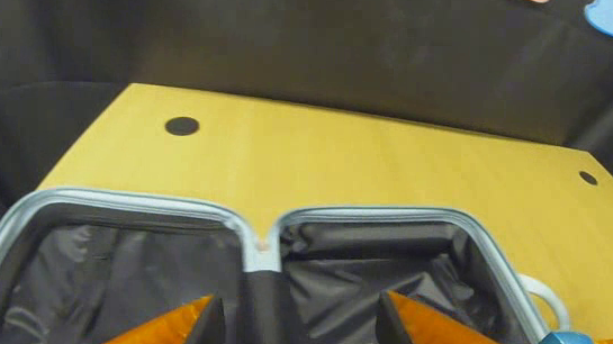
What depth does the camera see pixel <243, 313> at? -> About 23 centimeters
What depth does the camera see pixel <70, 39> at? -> About 49 centimeters
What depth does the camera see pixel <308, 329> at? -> About 28 centimeters
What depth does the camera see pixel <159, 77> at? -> About 58 centimeters
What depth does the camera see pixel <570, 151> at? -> About 74 centimeters
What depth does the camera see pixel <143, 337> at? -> About 10 centimeters
